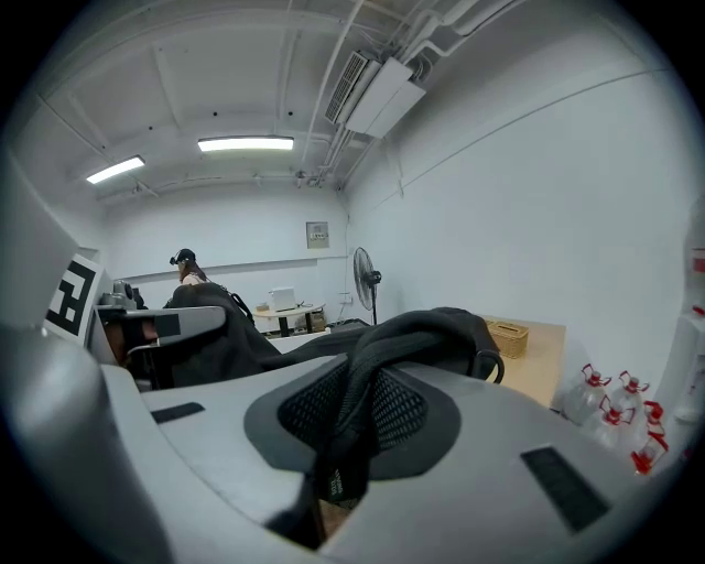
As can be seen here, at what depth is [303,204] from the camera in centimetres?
331.7

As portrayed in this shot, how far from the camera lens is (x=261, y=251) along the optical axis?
306.8cm

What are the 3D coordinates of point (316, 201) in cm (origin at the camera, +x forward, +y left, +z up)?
(341.4, 82.2, 165.2)

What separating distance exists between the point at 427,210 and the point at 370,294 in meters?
1.27

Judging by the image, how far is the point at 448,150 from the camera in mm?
1239

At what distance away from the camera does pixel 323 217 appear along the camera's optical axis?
3485 millimetres

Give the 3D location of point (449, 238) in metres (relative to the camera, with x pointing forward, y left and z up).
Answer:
(1.456, -0.917, 0.367)

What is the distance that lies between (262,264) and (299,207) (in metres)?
1.41

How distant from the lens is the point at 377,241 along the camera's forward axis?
263.2 cm

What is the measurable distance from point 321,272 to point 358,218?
1.38 meters

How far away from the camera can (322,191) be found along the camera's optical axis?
344.7 centimetres

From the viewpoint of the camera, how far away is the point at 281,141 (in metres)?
1.67

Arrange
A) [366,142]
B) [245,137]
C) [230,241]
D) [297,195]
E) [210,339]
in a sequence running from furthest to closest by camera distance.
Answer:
[297,195]
[230,241]
[366,142]
[245,137]
[210,339]

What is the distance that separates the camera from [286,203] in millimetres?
3188

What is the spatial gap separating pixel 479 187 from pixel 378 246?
5.511 ft

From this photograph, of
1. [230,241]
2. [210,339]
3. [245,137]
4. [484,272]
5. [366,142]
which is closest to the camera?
[210,339]

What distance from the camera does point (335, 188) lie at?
354.8 cm

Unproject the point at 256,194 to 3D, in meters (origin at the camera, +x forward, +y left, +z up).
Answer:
(2.934, 2.013, 1.687)

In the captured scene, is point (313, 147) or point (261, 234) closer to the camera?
point (313, 147)

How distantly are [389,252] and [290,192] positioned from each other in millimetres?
2500

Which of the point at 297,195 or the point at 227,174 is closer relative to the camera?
the point at 227,174

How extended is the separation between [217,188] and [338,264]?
3079 mm

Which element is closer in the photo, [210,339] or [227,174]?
[210,339]
